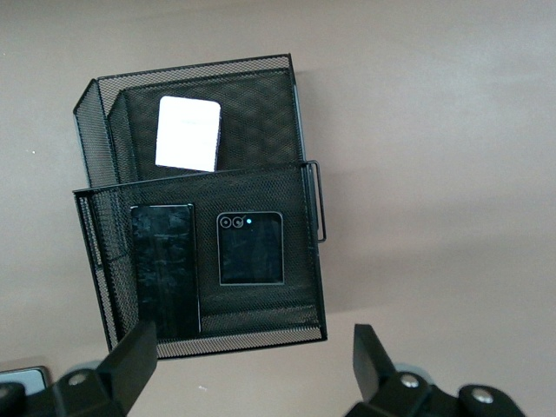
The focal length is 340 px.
Give me the in-plane correction for aiming the gripper at the phone at [249, 234]. Measure in mm. Reply in plain English. 20 mm to the left and 9 mm up, roughly.
How much more must the gripper move forward for its fingers to be level with the phone at [249, 234]? Measure in mm. Reply in plain English. About 203 mm.
